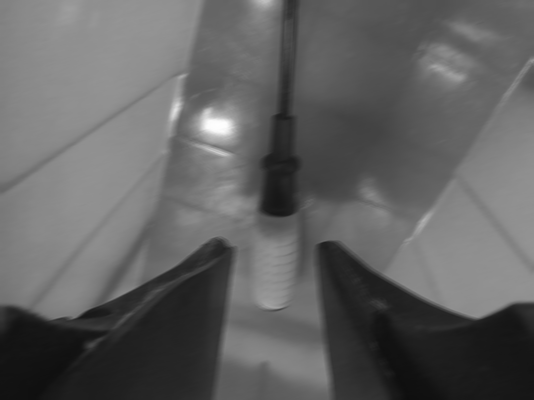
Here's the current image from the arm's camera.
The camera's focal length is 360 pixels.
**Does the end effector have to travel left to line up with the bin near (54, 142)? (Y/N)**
Y.

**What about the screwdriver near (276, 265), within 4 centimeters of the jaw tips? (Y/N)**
Y.

